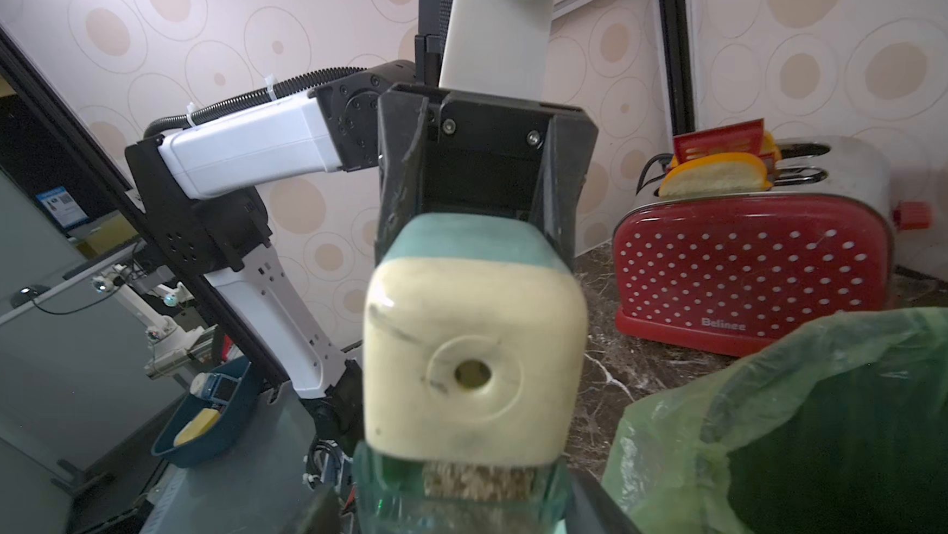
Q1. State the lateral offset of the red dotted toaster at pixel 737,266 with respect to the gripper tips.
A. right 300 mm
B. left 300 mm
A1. A.

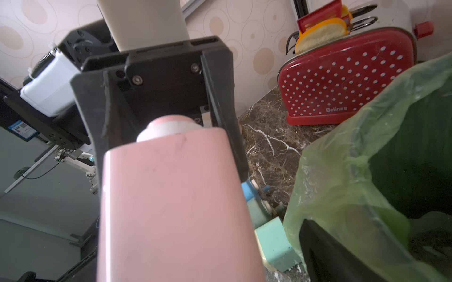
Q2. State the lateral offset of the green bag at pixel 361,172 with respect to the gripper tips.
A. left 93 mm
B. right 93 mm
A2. B.

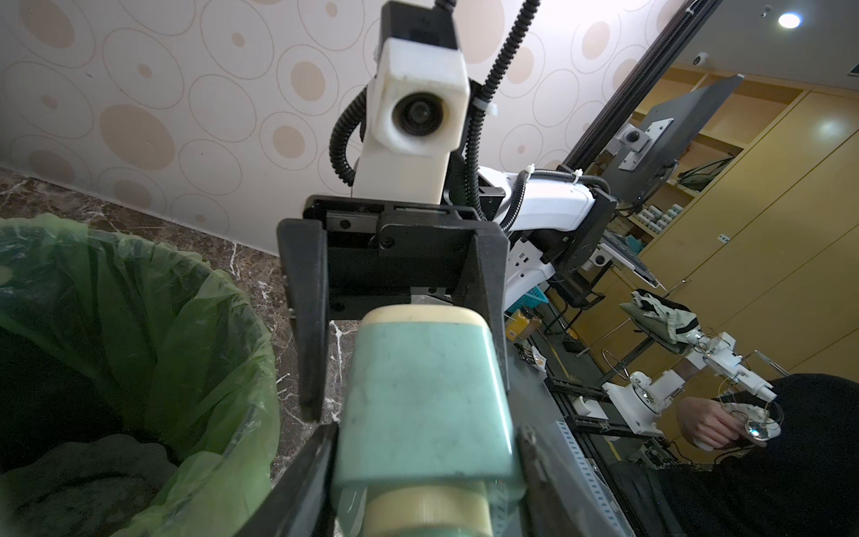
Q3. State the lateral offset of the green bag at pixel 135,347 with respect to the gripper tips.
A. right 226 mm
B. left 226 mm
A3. B.

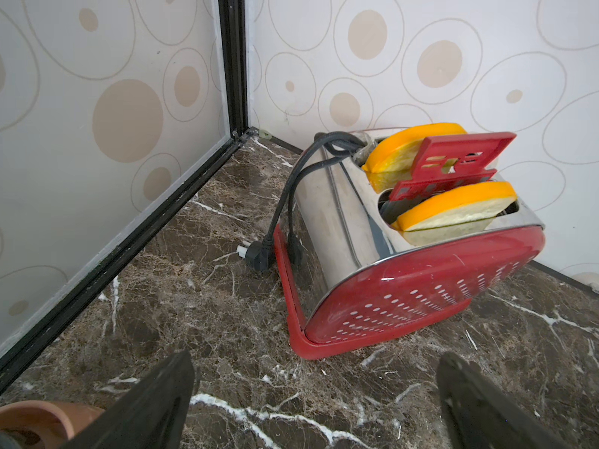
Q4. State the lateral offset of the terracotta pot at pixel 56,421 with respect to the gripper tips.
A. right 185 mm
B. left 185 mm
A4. B.

